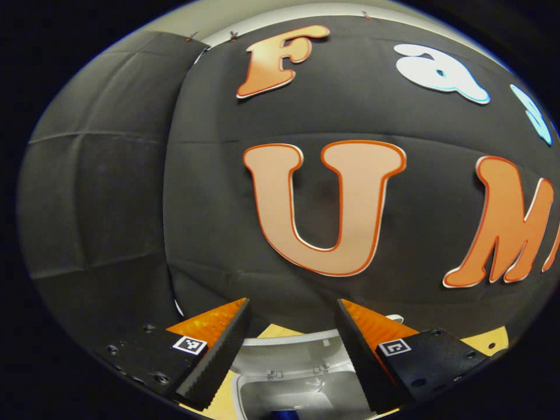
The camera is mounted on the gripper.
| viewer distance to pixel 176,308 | 63cm. |
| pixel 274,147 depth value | 35cm. |
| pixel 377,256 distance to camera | 32cm. |
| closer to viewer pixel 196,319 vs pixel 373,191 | Pixel 196,319. |
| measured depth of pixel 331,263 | 35cm. |
